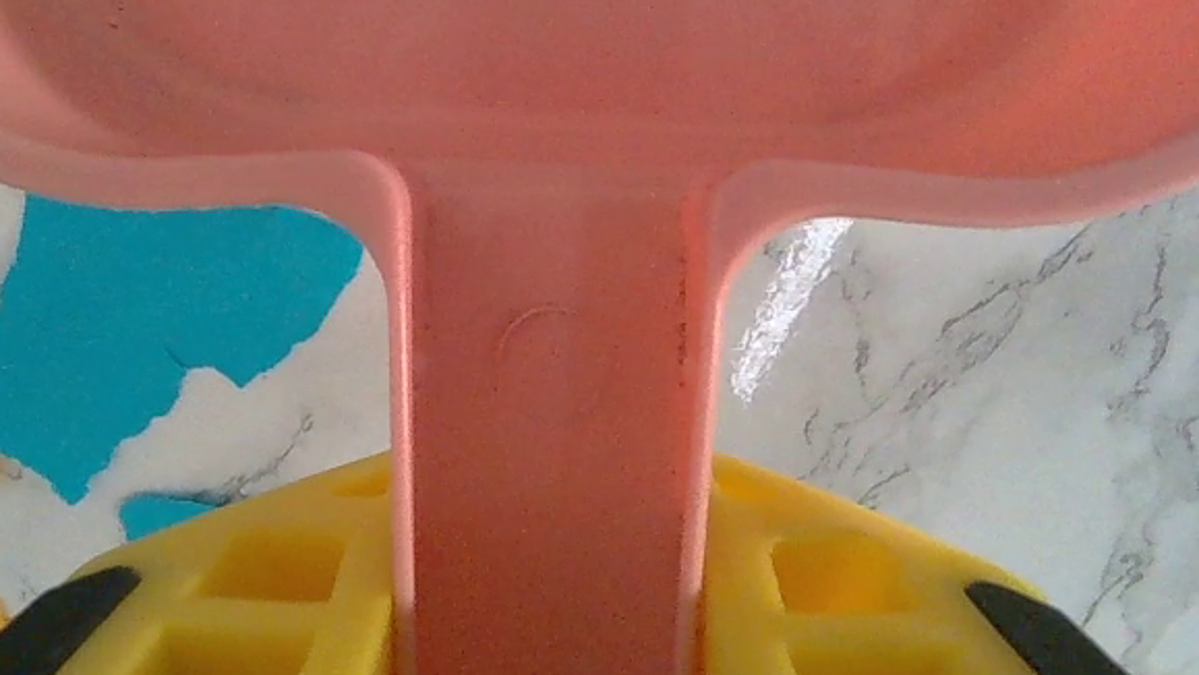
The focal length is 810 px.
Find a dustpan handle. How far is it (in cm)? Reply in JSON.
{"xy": [553, 417], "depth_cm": 6.2}
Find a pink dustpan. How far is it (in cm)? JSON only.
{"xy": [568, 19], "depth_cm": 10.4}
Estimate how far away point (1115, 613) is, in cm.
16.6
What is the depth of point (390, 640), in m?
0.061
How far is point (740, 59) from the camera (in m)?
0.105
